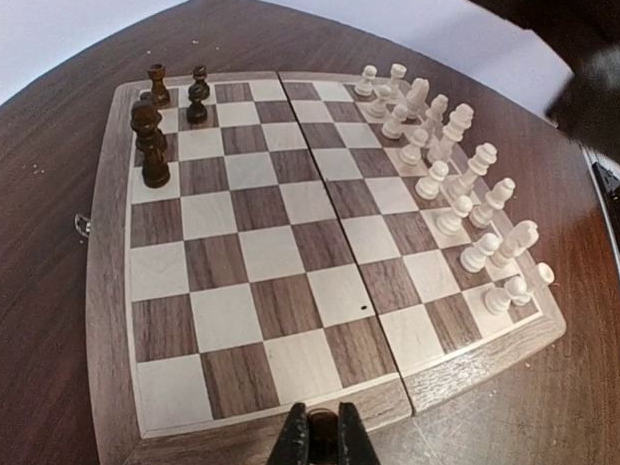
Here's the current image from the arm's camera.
Find the real distance, not the image one, between the spot at (582, 168) and the spot at (262, 273). (in inches)
Answer:
19.7
Find the real distance, not the image one, between the spot at (501, 112) and the spot at (118, 100). (in inches)
Answer:
18.4
Find the real distance, not the image one, between the spot at (470, 96) and the spot at (93, 41). (in inches)
Answer:
21.0
Which is the more faraway one, the spot at (118, 100) or the spot at (93, 41)?
Answer:
spot at (93, 41)
Depth reading at the spot at (470, 96) (inches)?
Answer:
16.1
When you look at this photo, can you tell me which of the two, the spot at (454, 148) or the spot at (501, 112), is positioned farther away from the camera that took it?
Answer:
spot at (501, 112)
